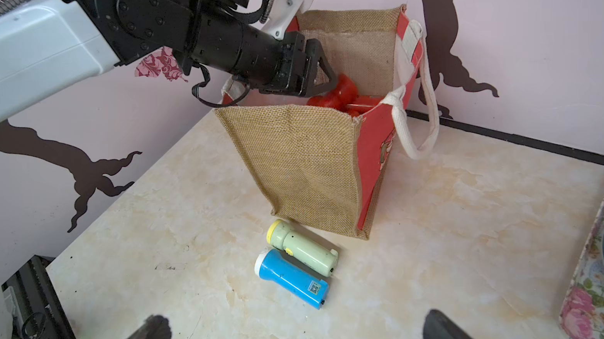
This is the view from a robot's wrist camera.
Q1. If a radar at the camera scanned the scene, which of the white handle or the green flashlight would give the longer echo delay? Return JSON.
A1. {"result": "the green flashlight"}

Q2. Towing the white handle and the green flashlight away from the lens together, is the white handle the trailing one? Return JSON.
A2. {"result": "yes"}

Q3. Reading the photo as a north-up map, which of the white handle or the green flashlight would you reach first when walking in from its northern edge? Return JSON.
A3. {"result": "the white handle"}

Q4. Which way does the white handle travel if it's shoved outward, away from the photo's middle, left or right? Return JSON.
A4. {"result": "right"}

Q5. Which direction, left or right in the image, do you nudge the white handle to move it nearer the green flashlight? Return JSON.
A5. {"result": "left"}

